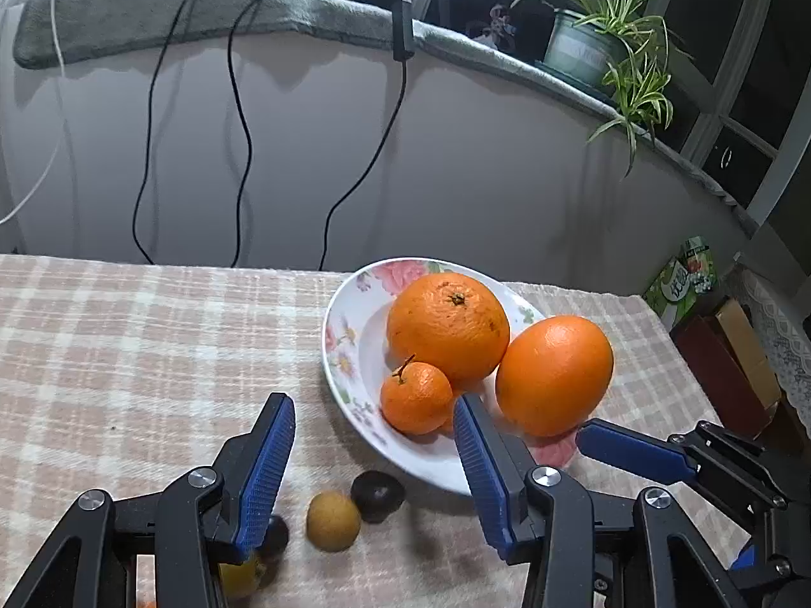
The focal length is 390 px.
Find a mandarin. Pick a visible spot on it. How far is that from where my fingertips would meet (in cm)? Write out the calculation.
Where the fingertips would meet: at (374, 404), depth ≈ 13.1 cm
Mandarin: at (416, 398), depth ≈ 19.0 cm
Ahead = object depth - fingertip depth = 19.0 - 13.1 = 5.9 cm
Right of the fingertips ≈ 2.1 cm
Down from the fingertips ≈ 1.3 cm
Straight-line distance = √(ahead² + right² + down²) = √(5.9² + 2.1² + 1.3²) = 6.4 cm
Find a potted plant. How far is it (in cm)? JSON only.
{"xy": [605, 38], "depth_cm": 38.7}
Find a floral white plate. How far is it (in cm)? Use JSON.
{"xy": [347, 337], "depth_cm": 22.2}
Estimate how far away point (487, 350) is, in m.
0.207
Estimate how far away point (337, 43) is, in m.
0.324
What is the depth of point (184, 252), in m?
0.457
